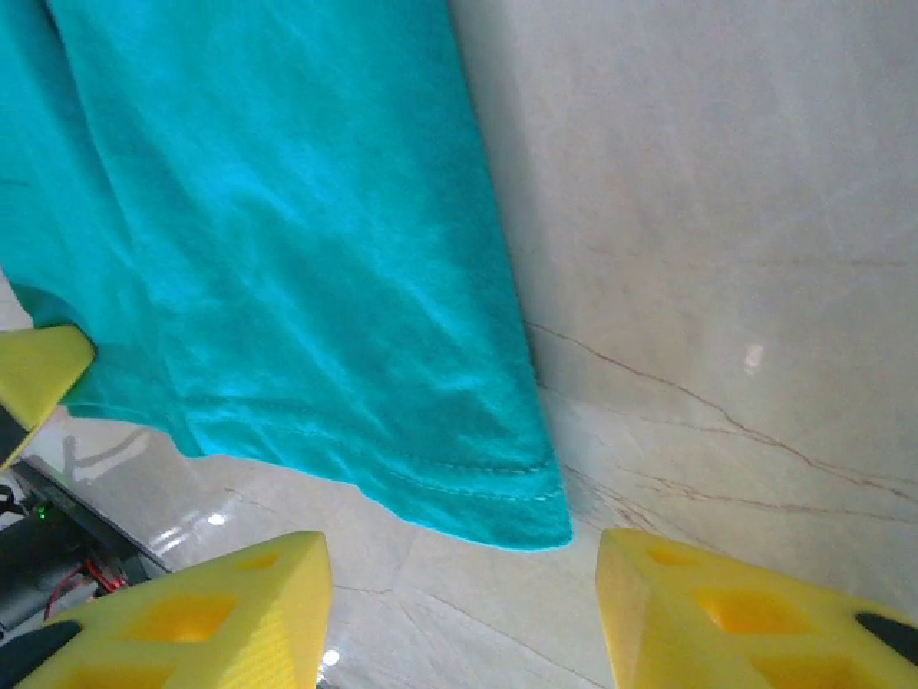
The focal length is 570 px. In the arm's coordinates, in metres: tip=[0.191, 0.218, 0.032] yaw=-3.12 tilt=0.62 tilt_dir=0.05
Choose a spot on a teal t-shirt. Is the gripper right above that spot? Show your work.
Teal t-shirt: at (287, 244)
Going straight down, the gripper lands at: (521, 491)
Error right in the image: about -0.057 m
Error up in the image: about 0.039 m
Image right, in the arm's axes = (cos(yaw), sin(yaw)) = (cos(-3.12), sin(-3.12)) = (-1.000, -0.022)
Image up, in the arm's axes = (-sin(yaw), cos(yaw)) = (0.022, -1.000)
Move = error right * image right + error up * image up = -0.057 * (-1.000, -0.022) + 0.039 * (0.022, -1.000) = (0.058, -0.038) m
New position = tip + move = (0.191, 0.218) + (0.058, -0.038) = (0.249, 0.180) m
Length of the move = sqrt(0.058^2 + (-0.038)^2) = 0.069 m
Lined up (within 0.02 m)? 0.069 >= 0.02, so no
